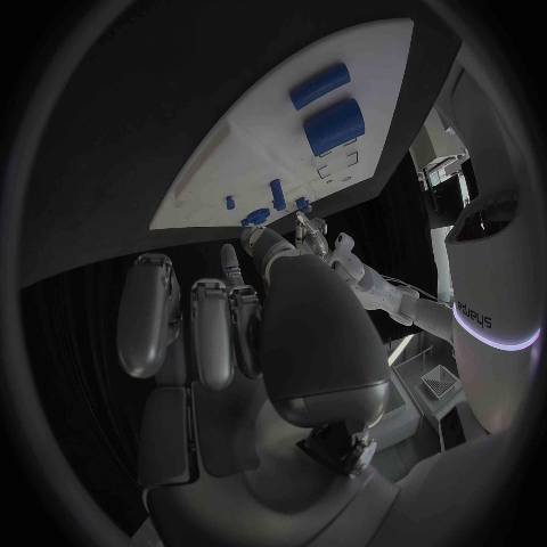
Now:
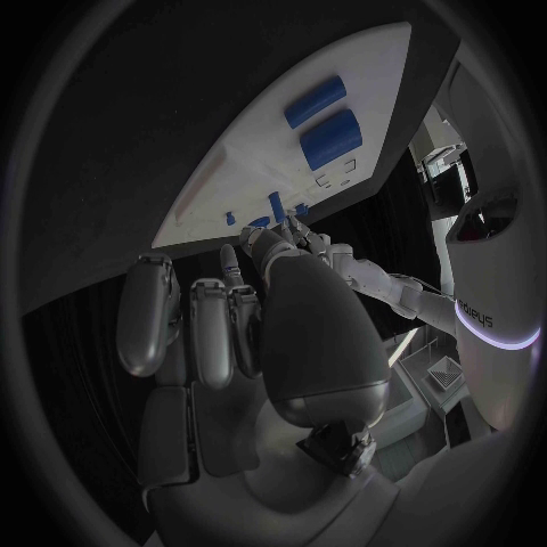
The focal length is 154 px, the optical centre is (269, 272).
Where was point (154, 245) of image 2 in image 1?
[152, 227]
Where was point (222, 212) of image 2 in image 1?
[223, 195]
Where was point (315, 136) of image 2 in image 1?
[319, 121]
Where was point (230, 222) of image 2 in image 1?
[230, 207]
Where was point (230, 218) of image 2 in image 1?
[230, 202]
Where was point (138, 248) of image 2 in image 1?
[136, 231]
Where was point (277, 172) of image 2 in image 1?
[280, 159]
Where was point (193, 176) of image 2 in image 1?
[195, 152]
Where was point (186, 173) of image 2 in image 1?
[189, 149]
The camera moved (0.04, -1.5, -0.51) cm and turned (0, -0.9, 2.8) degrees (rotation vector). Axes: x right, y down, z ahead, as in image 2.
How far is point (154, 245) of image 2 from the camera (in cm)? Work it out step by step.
In image 1: (152, 227)
Lens distortion: too large to triangulate
Depth by eye ~ 22.2 cm
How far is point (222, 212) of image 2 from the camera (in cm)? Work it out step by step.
In image 1: (223, 195)
Lens distortion: too large to triangulate
Depth by eye ~ 20.8 cm
